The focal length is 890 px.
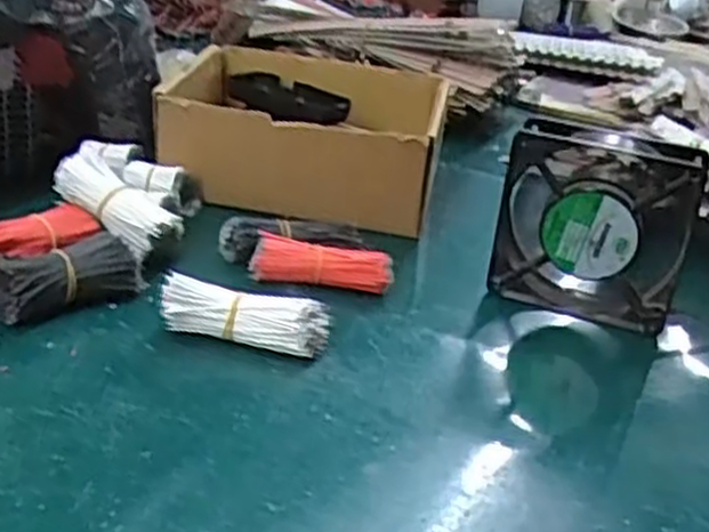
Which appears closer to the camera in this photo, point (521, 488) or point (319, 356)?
point (521, 488)

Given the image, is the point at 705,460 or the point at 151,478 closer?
the point at 151,478

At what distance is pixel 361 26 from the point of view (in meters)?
1.07

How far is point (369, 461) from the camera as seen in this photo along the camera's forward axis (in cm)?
44.9

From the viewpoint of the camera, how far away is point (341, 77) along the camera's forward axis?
2.810 feet

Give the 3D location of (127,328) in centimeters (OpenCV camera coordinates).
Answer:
(-14.0, 3.8, 54.5)

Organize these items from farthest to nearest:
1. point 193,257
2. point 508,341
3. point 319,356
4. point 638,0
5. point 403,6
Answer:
point 403,6 > point 638,0 > point 193,257 > point 508,341 > point 319,356

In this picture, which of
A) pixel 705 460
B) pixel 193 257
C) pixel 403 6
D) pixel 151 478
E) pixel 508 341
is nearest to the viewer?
pixel 151 478

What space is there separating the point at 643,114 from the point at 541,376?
59.5 centimetres

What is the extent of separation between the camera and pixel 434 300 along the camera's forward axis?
2.012ft

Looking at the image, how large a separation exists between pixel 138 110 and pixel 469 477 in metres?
0.46

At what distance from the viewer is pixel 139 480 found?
0.42m

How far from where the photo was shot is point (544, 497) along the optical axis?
1.428 feet

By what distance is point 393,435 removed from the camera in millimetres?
471

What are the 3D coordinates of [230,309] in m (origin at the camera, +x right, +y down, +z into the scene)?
(-0.074, 0.026, 0.532)

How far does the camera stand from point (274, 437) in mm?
461

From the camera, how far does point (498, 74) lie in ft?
3.21

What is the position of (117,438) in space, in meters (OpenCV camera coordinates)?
(-0.120, 0.087, 0.446)

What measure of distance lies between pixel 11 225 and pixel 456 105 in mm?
519

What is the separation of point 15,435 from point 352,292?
0.25m

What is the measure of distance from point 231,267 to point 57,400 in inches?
7.51

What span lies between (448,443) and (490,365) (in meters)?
0.10

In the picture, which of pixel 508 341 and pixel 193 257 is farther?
pixel 193 257
